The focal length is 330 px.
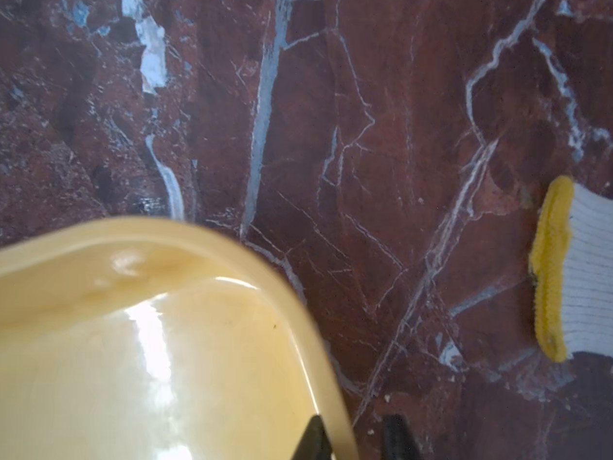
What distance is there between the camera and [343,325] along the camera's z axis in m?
0.145

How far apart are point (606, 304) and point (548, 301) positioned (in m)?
0.027

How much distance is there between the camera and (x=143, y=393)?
0.150 m

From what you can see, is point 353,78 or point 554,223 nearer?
point 554,223

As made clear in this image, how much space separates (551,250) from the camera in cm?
12.2

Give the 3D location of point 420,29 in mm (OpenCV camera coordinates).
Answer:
(52, -85, 146)

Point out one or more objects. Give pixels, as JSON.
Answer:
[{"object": "box", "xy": [49, 290]}]

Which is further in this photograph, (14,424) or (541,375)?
(14,424)

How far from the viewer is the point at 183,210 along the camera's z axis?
15.8cm

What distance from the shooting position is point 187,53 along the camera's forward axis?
0.162 metres

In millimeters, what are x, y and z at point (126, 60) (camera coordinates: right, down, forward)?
(-80, -72, 166)

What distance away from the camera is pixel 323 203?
0.488 ft

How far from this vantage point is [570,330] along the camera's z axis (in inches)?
4.81

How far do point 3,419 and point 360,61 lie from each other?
0.210m

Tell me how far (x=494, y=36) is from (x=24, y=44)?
0.705 ft

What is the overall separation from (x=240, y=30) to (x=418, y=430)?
186 millimetres

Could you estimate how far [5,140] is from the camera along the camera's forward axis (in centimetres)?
17.2
